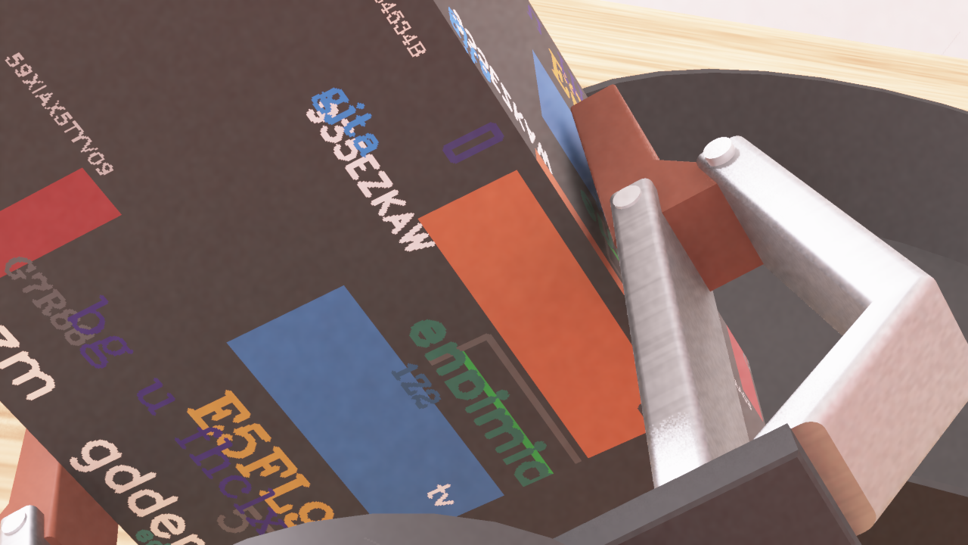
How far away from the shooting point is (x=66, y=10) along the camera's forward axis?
252mm

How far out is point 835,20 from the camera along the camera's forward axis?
3.616 feet

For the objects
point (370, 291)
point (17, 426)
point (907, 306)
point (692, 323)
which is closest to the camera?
point (907, 306)

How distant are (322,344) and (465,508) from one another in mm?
43

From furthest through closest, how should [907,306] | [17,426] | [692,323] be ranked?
[17,426] > [692,323] > [907,306]

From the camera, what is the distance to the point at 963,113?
0.60 meters

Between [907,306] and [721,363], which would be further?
[721,363]

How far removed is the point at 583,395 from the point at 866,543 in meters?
0.15

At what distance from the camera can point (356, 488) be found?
0.31 m

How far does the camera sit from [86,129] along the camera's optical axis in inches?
10.36

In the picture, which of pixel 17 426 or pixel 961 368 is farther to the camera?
pixel 17 426

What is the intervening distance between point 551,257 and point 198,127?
0.190ft

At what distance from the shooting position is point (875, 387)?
222 millimetres

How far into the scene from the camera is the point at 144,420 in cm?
29.6

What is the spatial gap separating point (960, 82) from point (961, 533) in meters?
0.39

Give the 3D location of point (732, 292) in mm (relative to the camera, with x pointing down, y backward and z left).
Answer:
(6, -548, -75)

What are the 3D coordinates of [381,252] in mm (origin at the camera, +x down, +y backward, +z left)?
(-3, -279, 16)

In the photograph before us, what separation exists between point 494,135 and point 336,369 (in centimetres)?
5.0

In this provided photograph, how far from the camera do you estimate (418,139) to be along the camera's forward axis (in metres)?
0.27

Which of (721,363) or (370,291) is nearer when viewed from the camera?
(721,363)

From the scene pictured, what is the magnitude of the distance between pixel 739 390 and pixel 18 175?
0.487 ft

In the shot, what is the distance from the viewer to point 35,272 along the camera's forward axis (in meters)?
0.28

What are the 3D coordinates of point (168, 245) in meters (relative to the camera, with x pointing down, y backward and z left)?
(-0.004, -0.276, 0.048)
